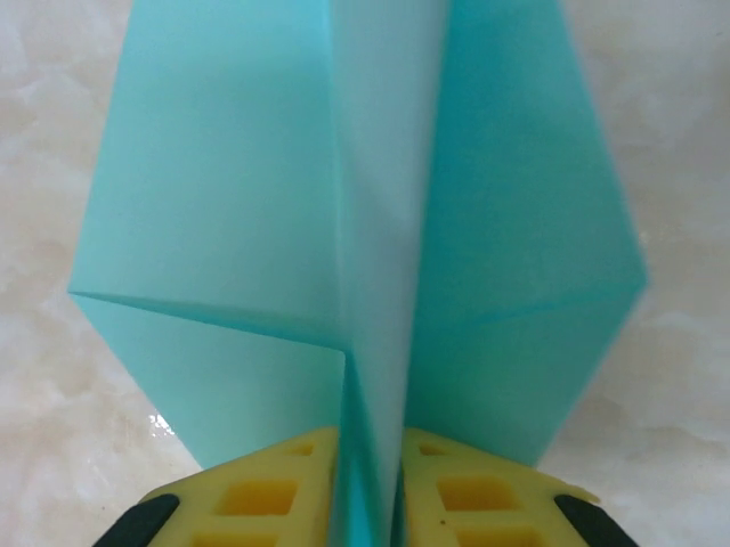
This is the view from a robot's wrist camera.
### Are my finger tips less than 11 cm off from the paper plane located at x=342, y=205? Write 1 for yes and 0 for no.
1

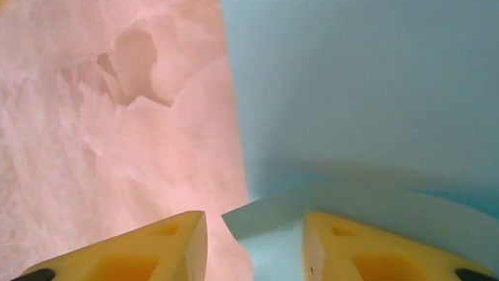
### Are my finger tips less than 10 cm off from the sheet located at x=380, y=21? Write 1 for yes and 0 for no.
1

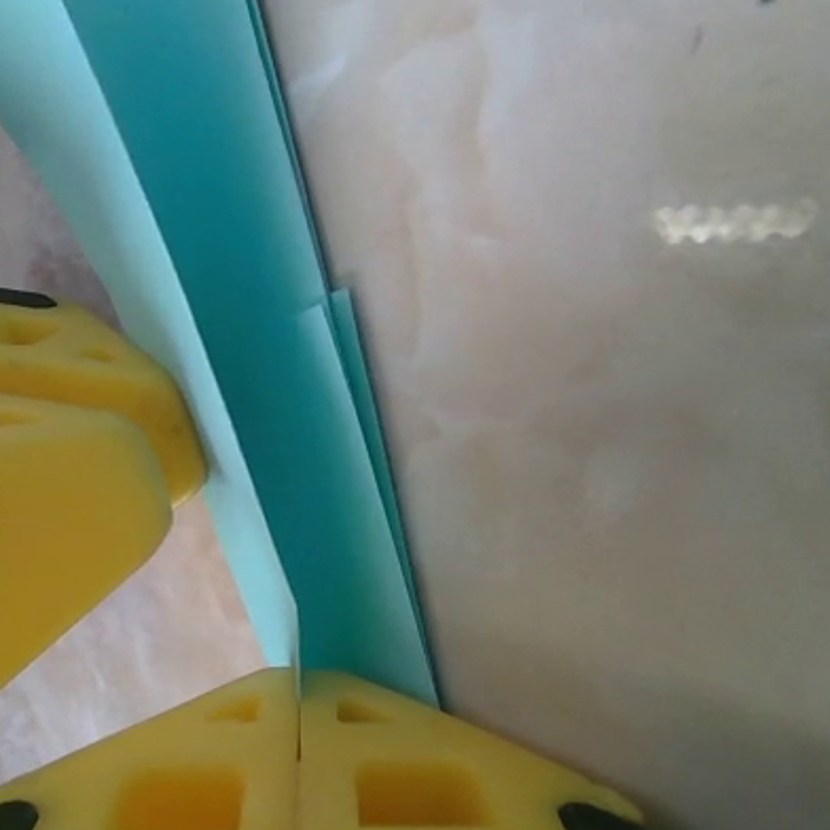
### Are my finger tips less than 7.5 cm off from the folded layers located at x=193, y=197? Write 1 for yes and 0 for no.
1

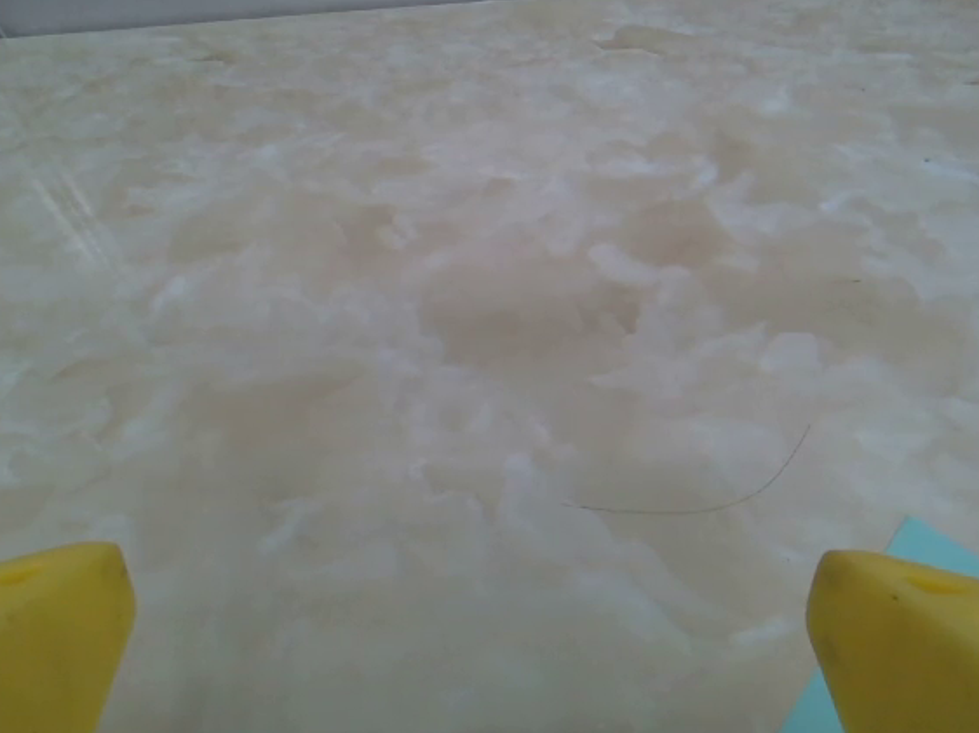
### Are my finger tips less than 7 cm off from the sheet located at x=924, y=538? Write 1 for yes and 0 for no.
0

